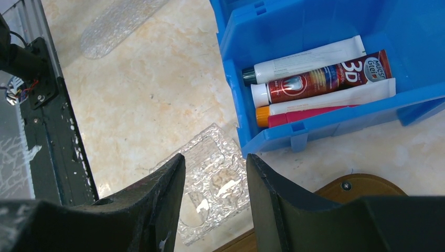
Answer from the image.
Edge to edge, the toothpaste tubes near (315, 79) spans 3.2 centimeters.
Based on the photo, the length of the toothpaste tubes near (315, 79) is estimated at 15.3 centimeters.
